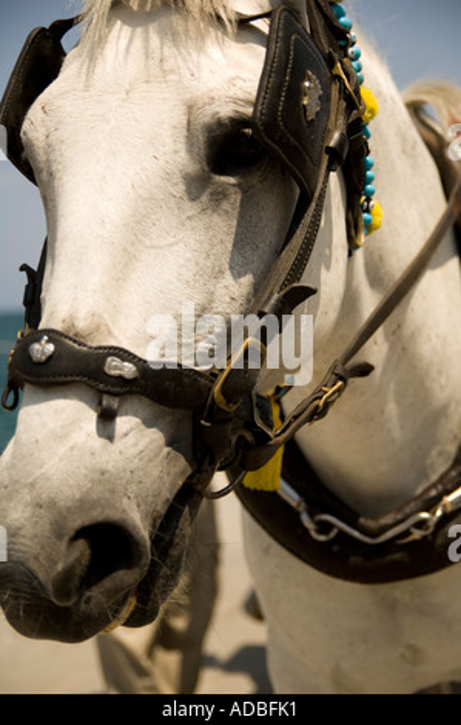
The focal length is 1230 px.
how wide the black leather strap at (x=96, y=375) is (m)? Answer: 0.041 m, roughly.
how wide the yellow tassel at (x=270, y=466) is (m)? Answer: 0.038 m, roughly.
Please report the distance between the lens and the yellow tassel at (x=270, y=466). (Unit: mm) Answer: It's 1429 mm away.
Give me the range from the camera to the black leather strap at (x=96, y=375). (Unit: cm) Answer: Roughly 106.6 cm from the viewpoint.
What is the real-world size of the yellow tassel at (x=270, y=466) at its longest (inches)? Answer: 4.0 in or so.
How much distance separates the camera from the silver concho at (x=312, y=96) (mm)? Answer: 1208 mm.
